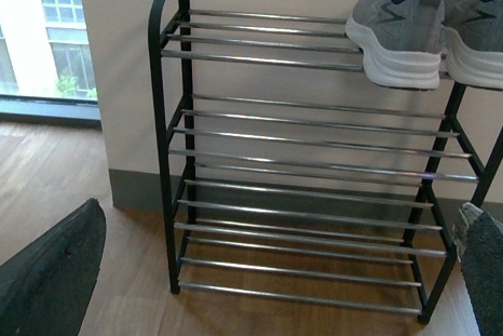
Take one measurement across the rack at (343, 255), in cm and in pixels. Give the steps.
Real span ≈ 45.2 cm
Edges: (156, 134), (494, 174)
Span in the image = √((494 − 156)² + (174 − 134)²) = 340 px
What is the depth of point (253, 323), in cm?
75.2
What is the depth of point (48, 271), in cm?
7.5
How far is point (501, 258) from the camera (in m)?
0.08
